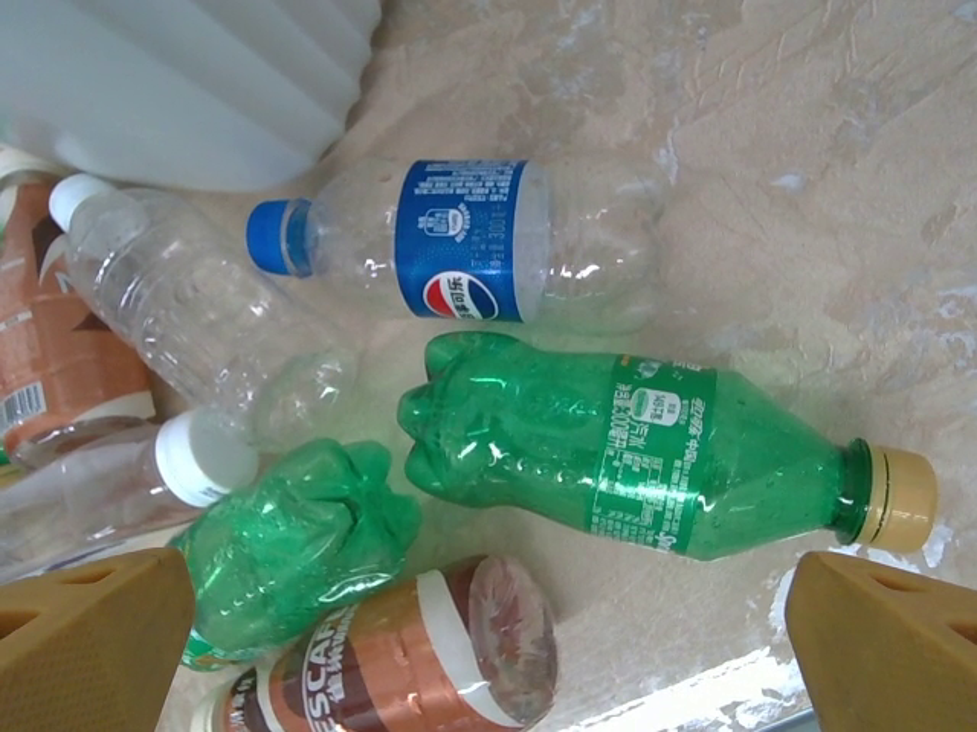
Question: Suppose the robot spins its wrist half a turn around the camera's viewing axis. Would the green bottle @ x=677, y=458 then appear left or right of the blue-capped Pepsi bottle @ x=466, y=240?
a) right
b) left
Answer: b

Question: In a horizontally mirrored copy of this shot, the blue-capped Pepsi bottle @ x=466, y=240 sits on which side of the green bottle @ x=677, y=458, left or right?
a) right
b) left
Answer: a

